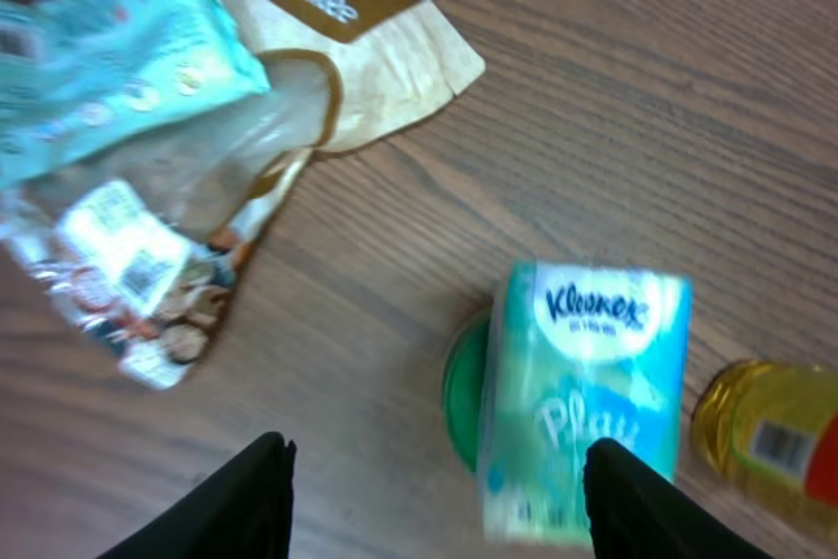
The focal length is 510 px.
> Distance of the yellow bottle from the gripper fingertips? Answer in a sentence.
I estimate 5.7 inches.
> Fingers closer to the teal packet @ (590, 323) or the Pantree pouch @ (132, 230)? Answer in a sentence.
That's the teal packet.
